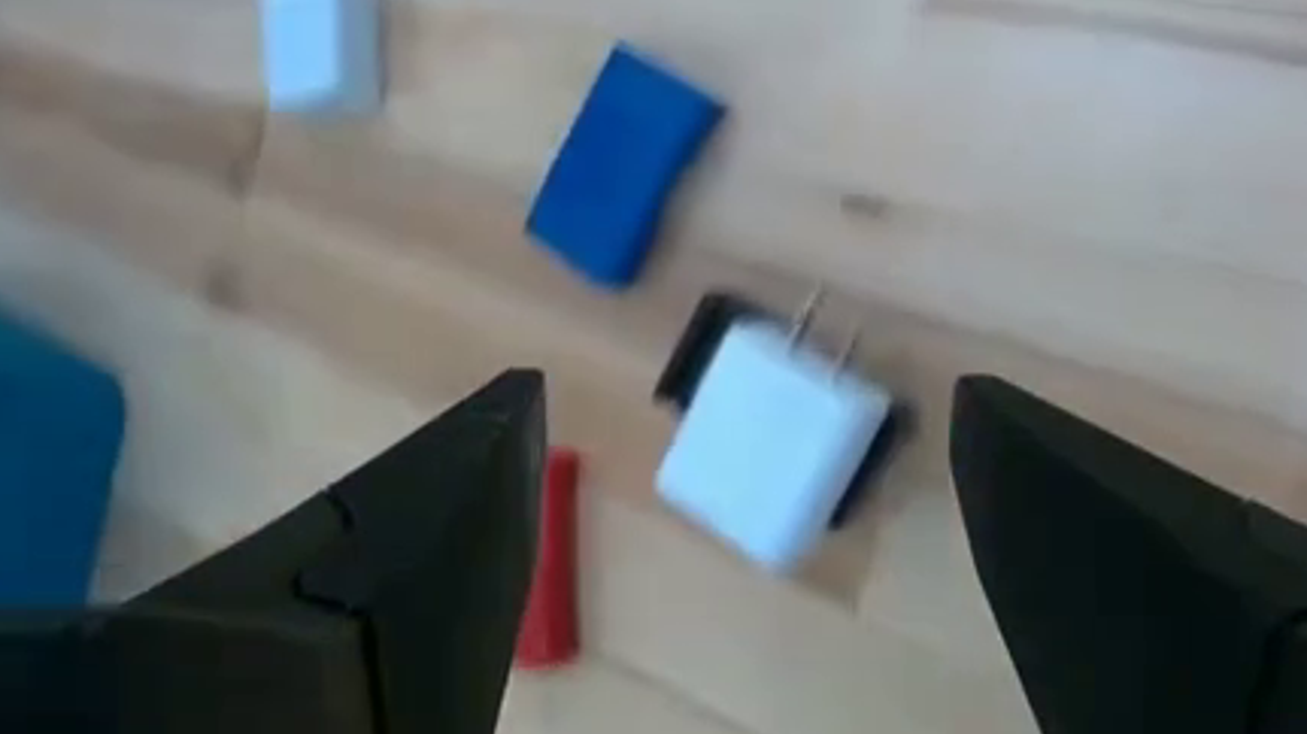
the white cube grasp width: 43 mm
